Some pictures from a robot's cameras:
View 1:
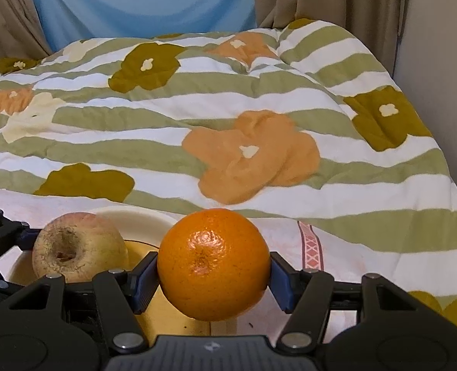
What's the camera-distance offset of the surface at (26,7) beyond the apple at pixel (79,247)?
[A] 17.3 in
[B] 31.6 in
[B]
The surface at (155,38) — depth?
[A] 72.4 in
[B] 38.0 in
[B]
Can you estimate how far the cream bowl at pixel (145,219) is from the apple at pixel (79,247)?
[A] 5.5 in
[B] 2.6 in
[B]
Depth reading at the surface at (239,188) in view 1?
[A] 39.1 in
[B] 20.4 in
[B]
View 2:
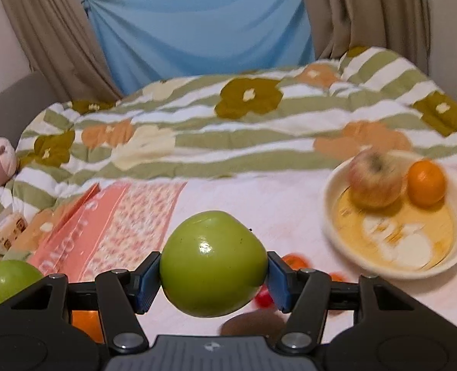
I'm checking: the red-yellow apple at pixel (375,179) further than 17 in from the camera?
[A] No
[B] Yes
[A]
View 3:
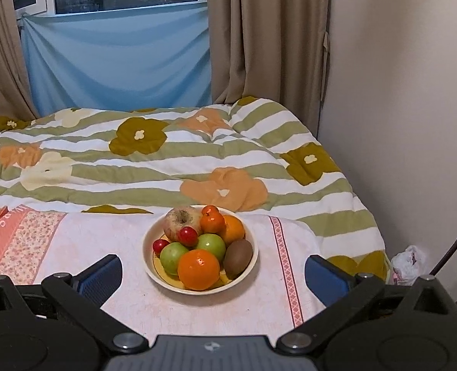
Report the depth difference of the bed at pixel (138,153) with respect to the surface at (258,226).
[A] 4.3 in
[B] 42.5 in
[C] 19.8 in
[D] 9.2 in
[C]
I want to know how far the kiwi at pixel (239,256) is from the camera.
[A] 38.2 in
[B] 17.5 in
[B]
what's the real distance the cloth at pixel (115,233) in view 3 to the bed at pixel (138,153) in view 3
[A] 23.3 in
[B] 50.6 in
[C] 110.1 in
[A]
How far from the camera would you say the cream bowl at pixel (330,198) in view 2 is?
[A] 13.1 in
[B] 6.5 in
[A]
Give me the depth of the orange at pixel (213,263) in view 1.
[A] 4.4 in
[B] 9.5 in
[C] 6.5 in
[A]
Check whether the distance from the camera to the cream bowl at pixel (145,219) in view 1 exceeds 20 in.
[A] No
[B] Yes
[A]
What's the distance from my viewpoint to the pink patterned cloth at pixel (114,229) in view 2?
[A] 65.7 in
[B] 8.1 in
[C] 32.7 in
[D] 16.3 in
[D]
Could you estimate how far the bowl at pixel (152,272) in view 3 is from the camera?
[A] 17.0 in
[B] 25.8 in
[A]
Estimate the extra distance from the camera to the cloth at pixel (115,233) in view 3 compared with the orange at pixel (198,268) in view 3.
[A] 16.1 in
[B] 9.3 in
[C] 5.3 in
[C]
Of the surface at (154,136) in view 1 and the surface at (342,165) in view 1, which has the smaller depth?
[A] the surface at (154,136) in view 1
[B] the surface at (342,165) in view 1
[B]
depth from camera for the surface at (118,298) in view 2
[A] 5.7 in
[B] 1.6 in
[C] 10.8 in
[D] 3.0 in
[D]
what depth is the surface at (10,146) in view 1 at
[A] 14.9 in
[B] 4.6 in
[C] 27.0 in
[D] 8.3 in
[C]
